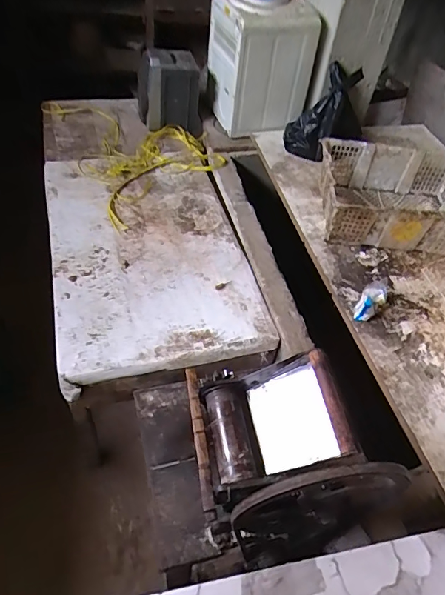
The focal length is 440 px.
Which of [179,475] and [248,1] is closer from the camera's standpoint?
[179,475]

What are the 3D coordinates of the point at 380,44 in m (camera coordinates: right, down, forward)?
(0.560, -0.894, 1.556)

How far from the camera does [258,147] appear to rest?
5.547 ft

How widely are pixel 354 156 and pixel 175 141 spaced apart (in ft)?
2.293

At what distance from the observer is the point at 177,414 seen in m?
0.944

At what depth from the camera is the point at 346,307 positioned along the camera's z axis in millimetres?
1180

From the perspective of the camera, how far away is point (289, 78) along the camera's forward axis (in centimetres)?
155.5

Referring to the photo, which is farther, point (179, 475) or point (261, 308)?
point (261, 308)

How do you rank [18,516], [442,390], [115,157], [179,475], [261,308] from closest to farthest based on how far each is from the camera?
[179,475]
[442,390]
[261,308]
[18,516]
[115,157]

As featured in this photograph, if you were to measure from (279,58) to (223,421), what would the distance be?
4.245ft

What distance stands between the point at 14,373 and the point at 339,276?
3.310ft

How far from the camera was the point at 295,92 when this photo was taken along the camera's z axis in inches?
63.13

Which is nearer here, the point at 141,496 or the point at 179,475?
the point at 179,475

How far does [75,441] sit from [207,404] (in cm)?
91.4

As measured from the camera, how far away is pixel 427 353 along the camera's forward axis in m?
1.098

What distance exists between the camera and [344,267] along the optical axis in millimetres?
1279

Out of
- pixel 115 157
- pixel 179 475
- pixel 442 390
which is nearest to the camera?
pixel 179 475

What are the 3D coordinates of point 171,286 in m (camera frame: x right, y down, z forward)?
(-0.142, -0.031, 1.227)

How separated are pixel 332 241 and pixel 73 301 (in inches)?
29.96

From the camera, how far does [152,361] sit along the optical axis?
105.8cm

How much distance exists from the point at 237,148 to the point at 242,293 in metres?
0.748

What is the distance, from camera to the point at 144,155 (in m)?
1.650

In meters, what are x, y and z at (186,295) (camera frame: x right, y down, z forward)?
(-0.098, -0.006, 1.215)
